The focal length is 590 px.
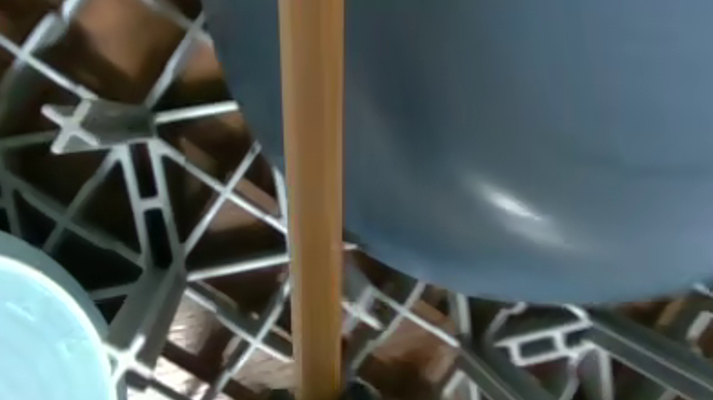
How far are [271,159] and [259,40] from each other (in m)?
0.034

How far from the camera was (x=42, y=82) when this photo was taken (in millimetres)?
193

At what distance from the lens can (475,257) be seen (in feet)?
0.470

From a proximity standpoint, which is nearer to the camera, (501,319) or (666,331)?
(501,319)

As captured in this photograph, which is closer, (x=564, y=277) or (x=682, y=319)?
(x=564, y=277)

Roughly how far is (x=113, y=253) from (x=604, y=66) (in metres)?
0.160

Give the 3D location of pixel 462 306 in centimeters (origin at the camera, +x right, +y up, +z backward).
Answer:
(4.0, -4.0, -22.5)

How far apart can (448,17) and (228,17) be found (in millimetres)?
53

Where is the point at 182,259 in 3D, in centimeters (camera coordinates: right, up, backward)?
(-6.1, -2.1, -20.3)

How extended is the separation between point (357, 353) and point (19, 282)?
12.1 cm

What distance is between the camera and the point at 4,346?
0.133 m

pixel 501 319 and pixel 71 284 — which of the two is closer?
pixel 71 284

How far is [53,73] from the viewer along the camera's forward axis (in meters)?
0.184

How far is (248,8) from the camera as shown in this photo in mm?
133

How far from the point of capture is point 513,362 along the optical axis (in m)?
0.214

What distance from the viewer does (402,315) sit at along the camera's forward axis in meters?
0.216

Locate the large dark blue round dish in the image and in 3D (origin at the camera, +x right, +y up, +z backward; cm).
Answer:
(604,95), at (5.3, 2.2, -12.9)

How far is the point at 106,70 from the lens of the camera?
0.657ft
